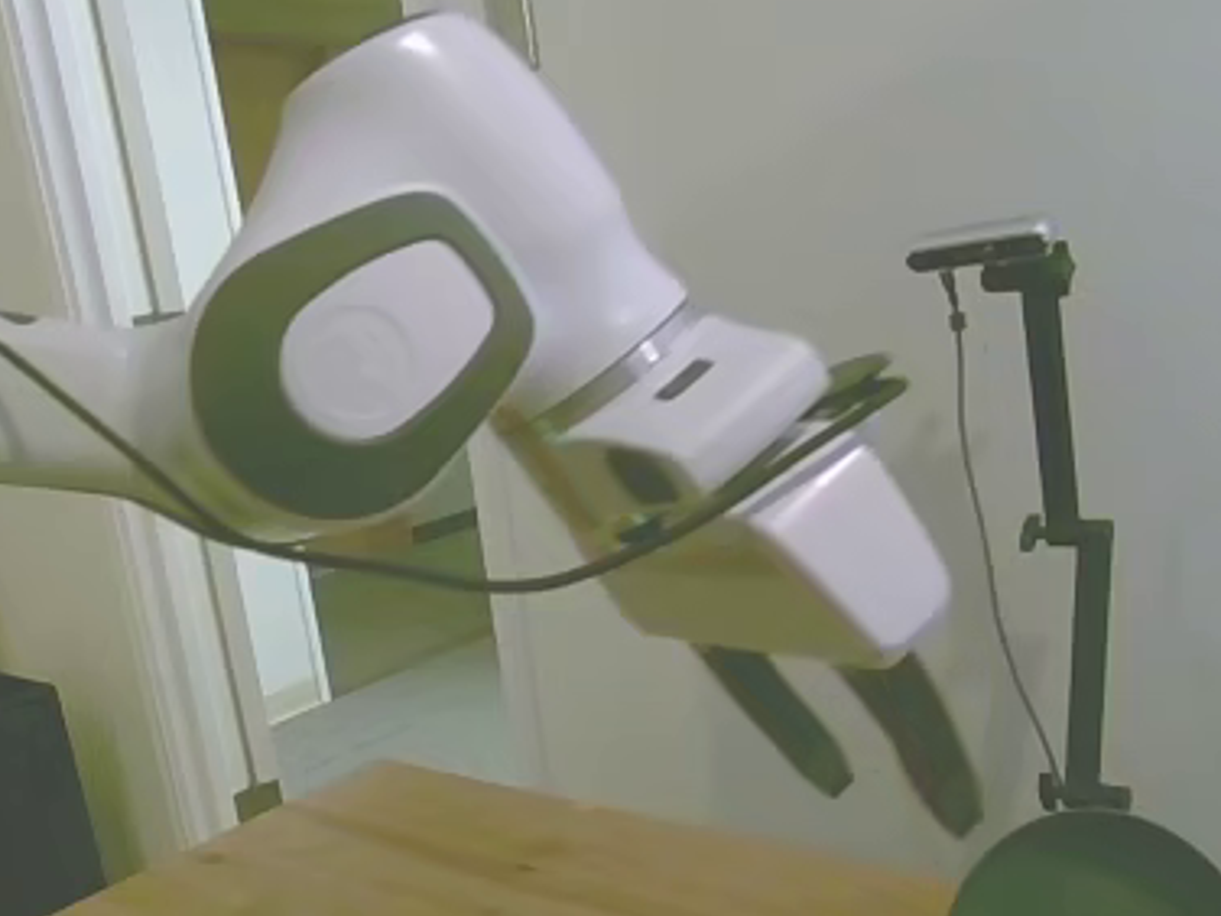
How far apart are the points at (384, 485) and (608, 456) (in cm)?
7.8
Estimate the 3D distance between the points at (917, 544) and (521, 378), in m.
0.140
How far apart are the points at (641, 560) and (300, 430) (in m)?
0.188
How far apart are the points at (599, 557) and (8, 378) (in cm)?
24.3
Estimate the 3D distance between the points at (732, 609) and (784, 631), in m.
0.029
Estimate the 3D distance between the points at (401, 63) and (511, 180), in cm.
4.9
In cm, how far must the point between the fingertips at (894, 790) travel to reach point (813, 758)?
4.3
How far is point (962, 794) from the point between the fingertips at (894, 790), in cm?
4.9
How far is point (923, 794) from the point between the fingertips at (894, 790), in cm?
5.1
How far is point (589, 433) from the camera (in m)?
0.430
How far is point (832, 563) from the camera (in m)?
0.396
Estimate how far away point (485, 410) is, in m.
0.405
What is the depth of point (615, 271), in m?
0.430
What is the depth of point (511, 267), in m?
0.406
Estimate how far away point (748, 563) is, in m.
0.442
